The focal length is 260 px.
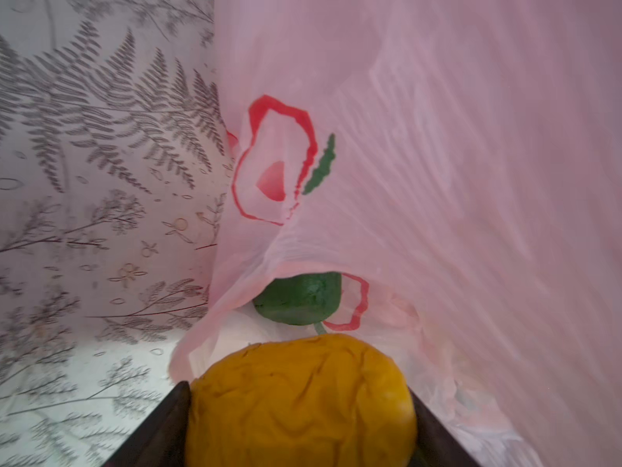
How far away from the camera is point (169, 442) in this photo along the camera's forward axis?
7.0 cm

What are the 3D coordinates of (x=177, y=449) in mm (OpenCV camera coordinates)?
(-41, 62, 75)

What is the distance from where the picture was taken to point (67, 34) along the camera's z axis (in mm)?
145

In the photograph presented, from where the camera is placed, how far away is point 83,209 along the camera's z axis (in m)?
0.138

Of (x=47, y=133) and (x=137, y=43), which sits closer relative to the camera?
(x=47, y=133)

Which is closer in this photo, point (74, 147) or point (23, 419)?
point (23, 419)

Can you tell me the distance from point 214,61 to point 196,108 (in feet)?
0.146

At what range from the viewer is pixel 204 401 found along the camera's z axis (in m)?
0.081

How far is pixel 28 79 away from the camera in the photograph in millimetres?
131

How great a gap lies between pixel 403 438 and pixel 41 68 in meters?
0.229

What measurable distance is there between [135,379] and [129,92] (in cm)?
16.7

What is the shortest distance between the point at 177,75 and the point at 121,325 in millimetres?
164

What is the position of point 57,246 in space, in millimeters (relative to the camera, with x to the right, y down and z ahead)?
(-135, 6, 128)

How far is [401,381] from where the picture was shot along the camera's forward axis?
8.5 centimetres

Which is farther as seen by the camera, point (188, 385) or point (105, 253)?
point (105, 253)

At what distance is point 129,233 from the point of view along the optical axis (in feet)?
0.497

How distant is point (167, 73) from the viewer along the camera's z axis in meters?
0.182
